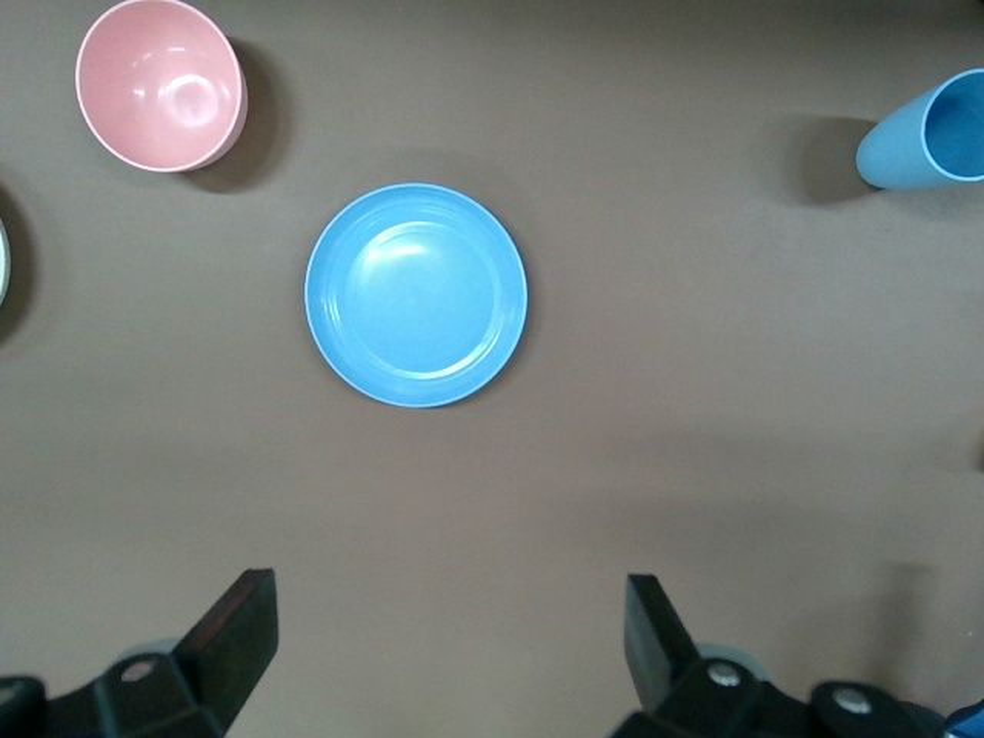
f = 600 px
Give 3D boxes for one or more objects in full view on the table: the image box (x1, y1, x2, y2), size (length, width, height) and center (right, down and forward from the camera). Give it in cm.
- blue plate: [304, 183, 527, 407], [19.6, 19.4, 1.8], [-6.8, -6.5, 54.8] cm

